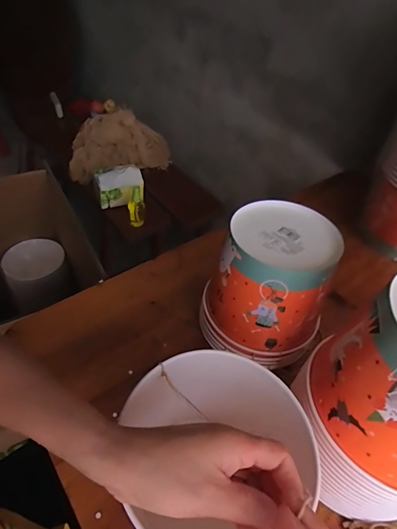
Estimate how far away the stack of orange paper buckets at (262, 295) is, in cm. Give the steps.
Opposite edges: (301, 205), (244, 356)
Physical span ≈ 20.8 cm
Span in the image = √((301 - 244)² + (356 - 205)²) = 161 px
Focal length ≈ 350 px
Depth = focal length · physical span / span in the image = 350 · 20.8 / 161 = 45.2 cm
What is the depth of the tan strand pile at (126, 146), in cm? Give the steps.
Opposite edges: (72, 148), (169, 148)
Physical span ≈ 32.6 cm
Span in the image = 169 - 72 = 97 px
Depth = focal length · physical span / span in the image = 350 · 32.6 / 97 = 117.6 cm
